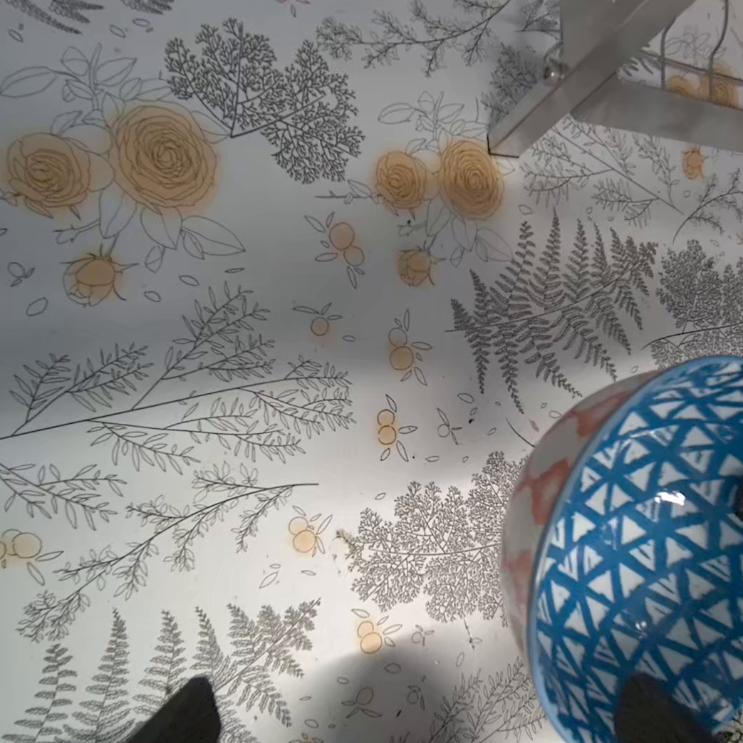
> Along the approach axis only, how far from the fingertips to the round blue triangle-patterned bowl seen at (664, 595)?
7.0 centimetres
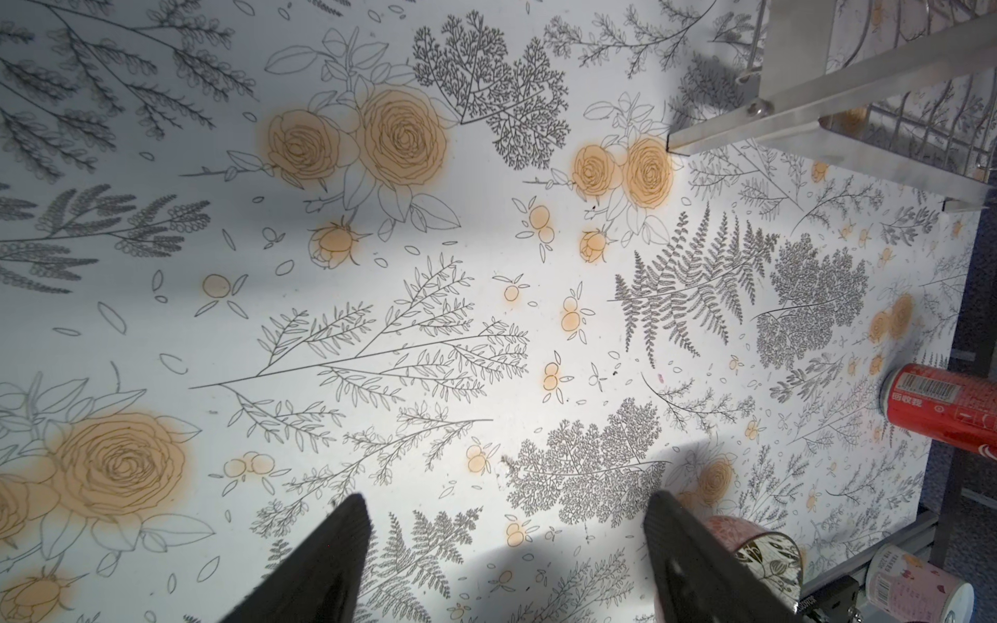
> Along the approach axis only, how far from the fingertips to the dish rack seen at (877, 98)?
9.7 centimetres
